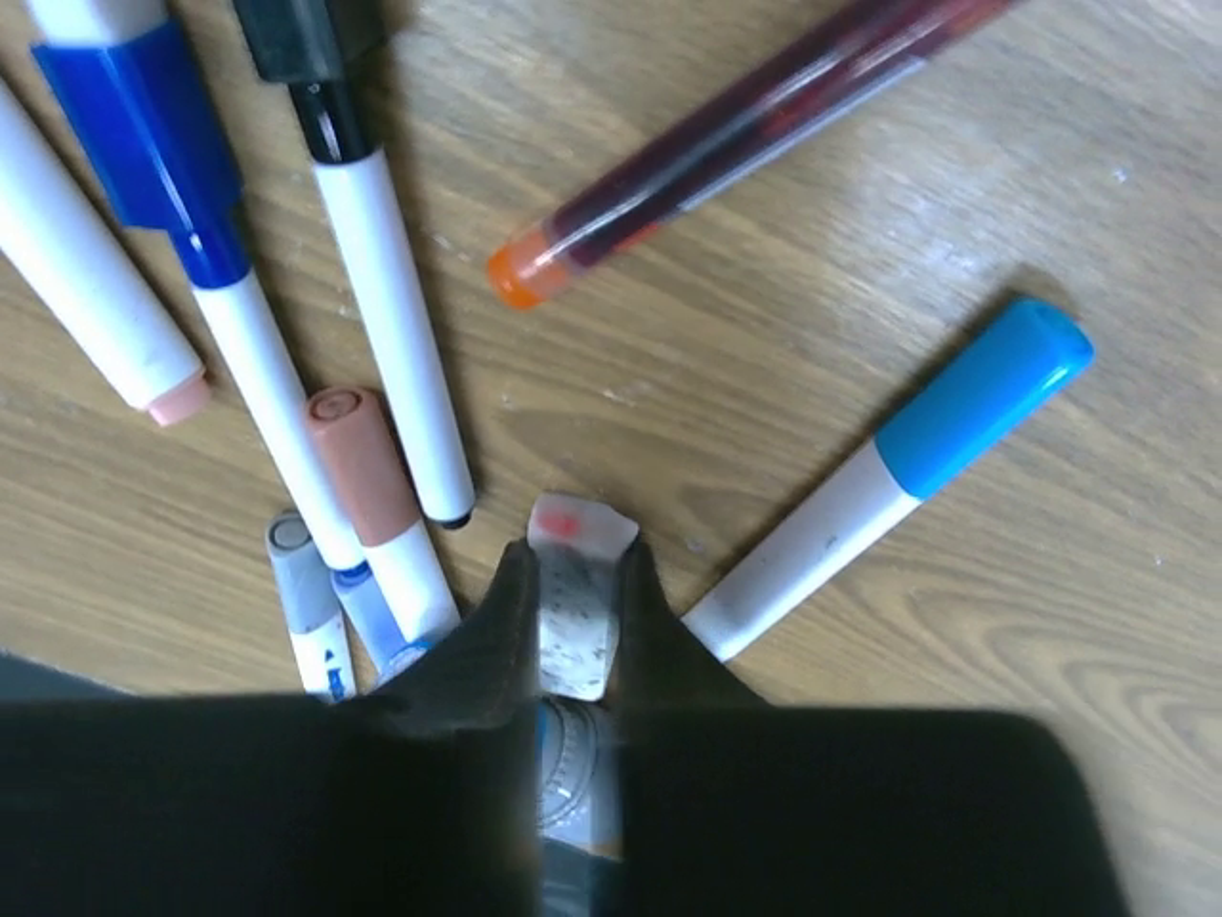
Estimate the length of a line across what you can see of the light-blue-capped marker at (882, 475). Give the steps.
True span ≈ 1.2 cm
Edges: (858, 451), (914, 509)
Span in pixels = sqrt((914 - 858)^2 + (509 - 451)^2) = 81 px
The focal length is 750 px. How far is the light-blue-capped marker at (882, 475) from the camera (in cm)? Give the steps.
Distance = focal length * true span / span in pixels = 750 * 1.2 / 81 = 11.1 cm
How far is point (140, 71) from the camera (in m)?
0.087
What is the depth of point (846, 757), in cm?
3.2
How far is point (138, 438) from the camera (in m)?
0.151
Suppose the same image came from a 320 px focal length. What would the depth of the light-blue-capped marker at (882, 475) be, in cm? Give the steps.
Distance = focal length * true span / span in pixels = 320 * 1.2 / 81 = 4.7 cm
